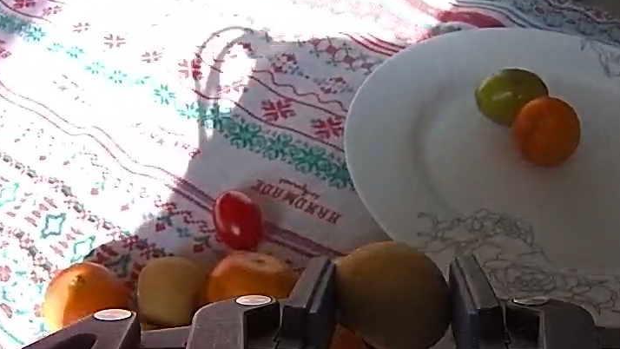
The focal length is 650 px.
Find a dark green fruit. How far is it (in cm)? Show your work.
Location: (505, 91)
Edges: (483, 113), (533, 73)
Span in the image = sqrt((533 - 483)**2 + (113 - 73)**2) = 64 px
Real span ~ 3.2 cm
Depth = focal length * real span / span in the image = 650 * 3.2 / 64 = 32.5 cm
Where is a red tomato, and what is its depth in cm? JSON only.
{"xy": [234, 213], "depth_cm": 24.3}
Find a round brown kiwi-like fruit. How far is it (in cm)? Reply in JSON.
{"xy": [394, 295], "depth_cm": 13.3}
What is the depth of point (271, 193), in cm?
27.1
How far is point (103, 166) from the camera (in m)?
0.265
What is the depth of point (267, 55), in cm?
34.2
